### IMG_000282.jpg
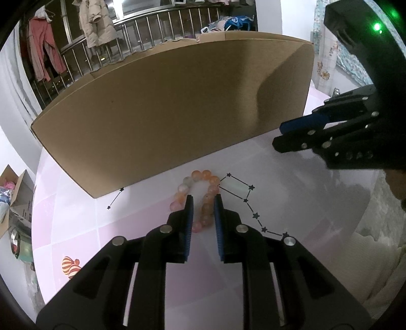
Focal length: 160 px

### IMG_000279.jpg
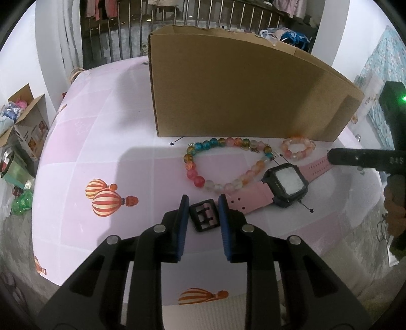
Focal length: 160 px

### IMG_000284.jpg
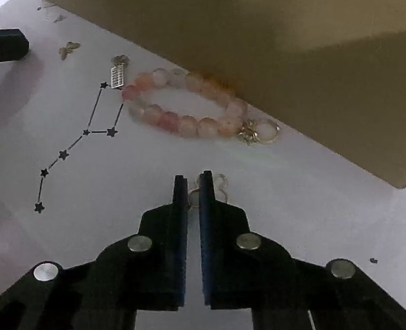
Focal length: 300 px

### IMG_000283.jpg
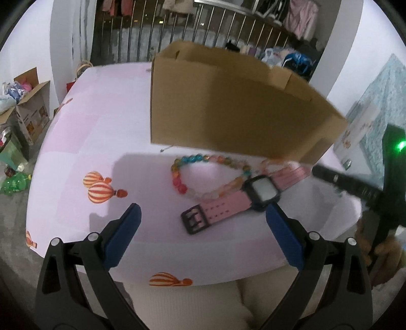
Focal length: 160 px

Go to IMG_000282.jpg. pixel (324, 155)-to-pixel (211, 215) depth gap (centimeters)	3
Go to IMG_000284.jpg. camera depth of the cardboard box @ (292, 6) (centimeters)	9
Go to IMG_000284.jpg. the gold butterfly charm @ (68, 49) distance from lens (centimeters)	18
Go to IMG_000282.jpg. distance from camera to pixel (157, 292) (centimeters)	4
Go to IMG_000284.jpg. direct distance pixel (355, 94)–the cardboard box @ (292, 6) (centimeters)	4
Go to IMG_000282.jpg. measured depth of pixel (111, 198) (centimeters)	15
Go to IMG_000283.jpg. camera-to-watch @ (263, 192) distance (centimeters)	17
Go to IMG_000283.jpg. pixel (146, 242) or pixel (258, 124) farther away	pixel (258, 124)
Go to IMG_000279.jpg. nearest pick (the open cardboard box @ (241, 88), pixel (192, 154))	open cardboard box @ (241, 88)
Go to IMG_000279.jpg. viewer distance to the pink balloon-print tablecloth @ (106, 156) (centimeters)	15
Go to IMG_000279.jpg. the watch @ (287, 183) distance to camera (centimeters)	13
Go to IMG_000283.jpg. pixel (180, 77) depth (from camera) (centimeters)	14
